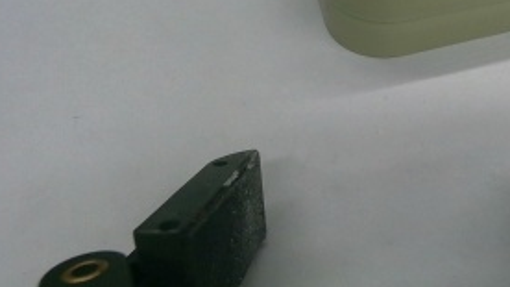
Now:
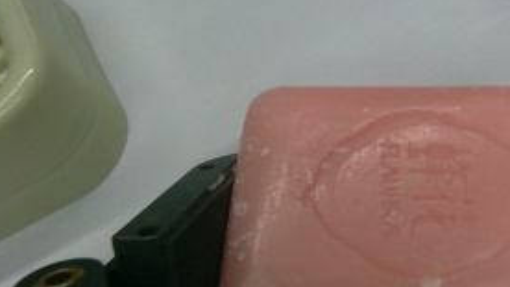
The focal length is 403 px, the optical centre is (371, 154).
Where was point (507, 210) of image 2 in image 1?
out of view
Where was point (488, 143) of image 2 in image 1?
out of view
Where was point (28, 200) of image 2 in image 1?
out of view
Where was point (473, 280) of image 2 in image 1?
out of view
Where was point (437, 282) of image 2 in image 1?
out of view
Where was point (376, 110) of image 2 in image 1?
out of view
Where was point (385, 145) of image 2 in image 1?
out of view
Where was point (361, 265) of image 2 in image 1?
out of view
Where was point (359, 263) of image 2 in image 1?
out of view
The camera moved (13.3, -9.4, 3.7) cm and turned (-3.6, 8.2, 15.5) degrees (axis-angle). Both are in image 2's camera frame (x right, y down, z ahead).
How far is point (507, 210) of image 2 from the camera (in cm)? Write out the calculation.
In image 1: out of view, so can't triangulate
Estimated depth: about 7.2 cm
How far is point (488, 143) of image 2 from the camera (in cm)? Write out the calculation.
In image 1: out of view, so can't triangulate
Estimated depth: about 7.6 cm
